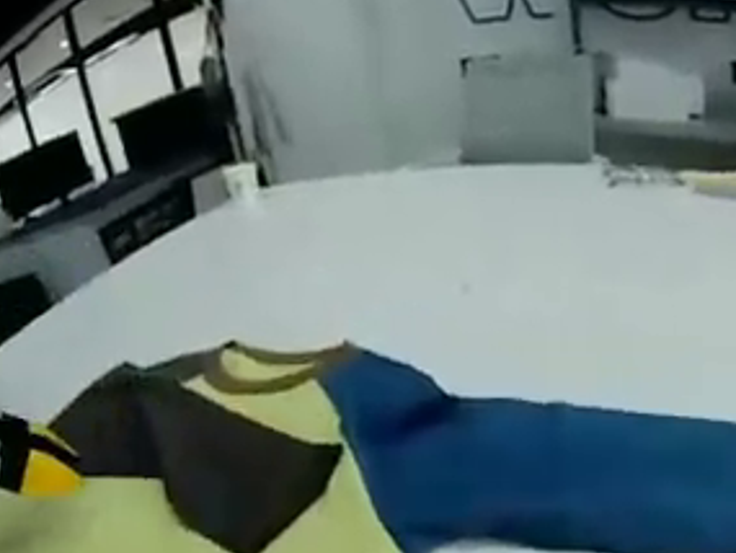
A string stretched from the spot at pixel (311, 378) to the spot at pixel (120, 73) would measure 2689 mm.
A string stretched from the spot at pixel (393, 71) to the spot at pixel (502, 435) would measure 2110 mm.
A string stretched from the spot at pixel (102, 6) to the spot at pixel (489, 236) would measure 2707 mm.
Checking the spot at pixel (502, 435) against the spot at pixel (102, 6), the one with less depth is the spot at pixel (502, 435).
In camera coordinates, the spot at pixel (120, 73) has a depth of 2482 mm.
